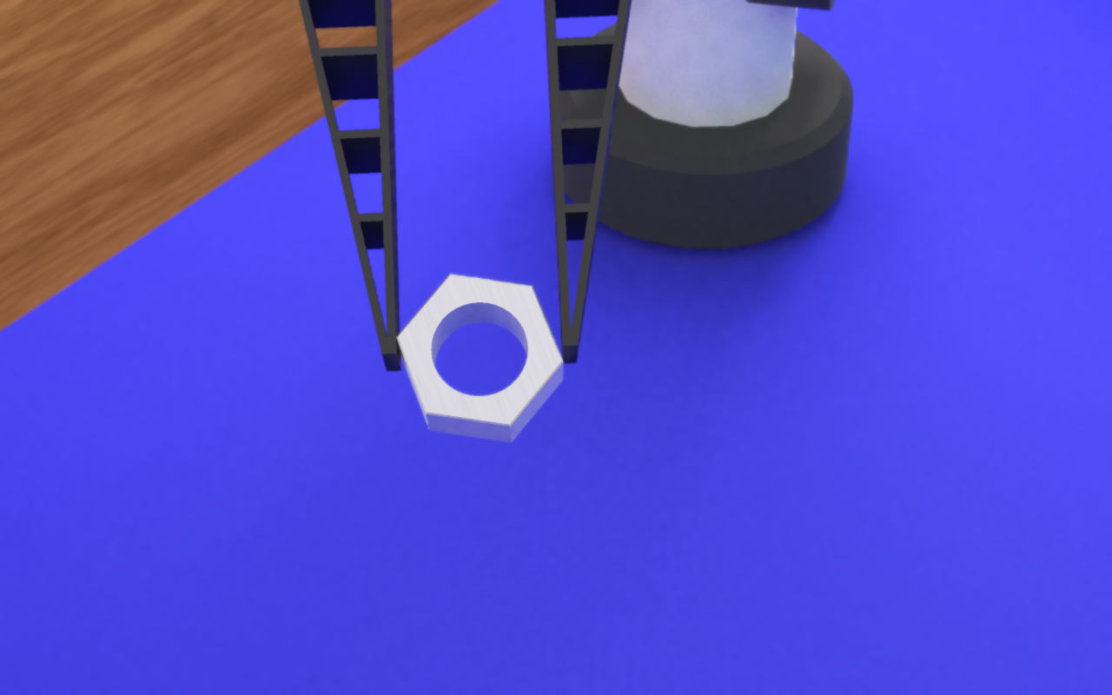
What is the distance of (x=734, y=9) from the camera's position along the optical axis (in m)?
0.683

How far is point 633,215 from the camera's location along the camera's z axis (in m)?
0.712

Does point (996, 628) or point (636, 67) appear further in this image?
point (636, 67)

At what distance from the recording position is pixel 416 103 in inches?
30.76

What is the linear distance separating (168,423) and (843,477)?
0.189 meters

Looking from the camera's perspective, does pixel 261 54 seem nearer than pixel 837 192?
No

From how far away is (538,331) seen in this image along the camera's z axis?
1.335ft

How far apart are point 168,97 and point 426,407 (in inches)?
31.74

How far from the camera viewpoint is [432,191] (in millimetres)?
742

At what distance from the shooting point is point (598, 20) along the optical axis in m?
0.823

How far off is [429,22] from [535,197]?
0.620m

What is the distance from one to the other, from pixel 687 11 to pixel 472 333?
0.373 feet

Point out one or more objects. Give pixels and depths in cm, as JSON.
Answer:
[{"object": "nut", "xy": [467, 308], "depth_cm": 41.1}]

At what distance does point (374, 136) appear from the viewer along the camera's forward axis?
1.354ft

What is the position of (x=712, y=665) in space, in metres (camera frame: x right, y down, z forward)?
(0.039, 0.080, 0.583)

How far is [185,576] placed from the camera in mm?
607

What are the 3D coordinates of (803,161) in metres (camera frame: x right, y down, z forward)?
(0.075, -0.056, 0.703)

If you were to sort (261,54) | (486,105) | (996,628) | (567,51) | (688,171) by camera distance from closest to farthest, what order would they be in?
(567,51) < (996,628) < (688,171) < (486,105) < (261,54)
